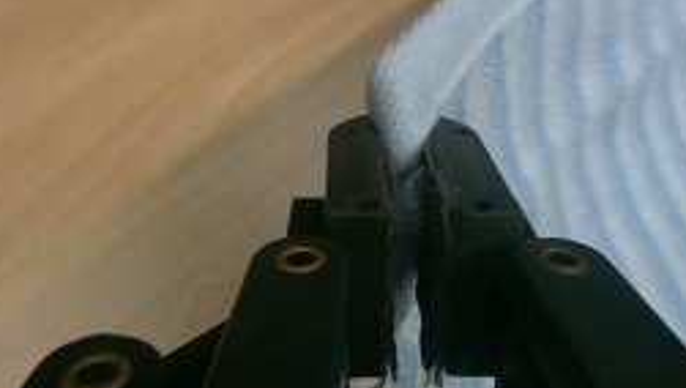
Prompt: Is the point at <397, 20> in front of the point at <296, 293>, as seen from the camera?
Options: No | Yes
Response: No

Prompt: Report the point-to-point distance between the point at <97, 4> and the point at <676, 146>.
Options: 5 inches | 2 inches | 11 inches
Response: 11 inches

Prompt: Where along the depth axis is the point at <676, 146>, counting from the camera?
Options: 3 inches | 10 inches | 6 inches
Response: 10 inches

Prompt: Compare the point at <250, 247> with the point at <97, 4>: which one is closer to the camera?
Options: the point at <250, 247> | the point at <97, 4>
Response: the point at <250, 247>

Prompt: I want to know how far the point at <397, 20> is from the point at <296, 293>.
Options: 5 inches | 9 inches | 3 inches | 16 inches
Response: 9 inches

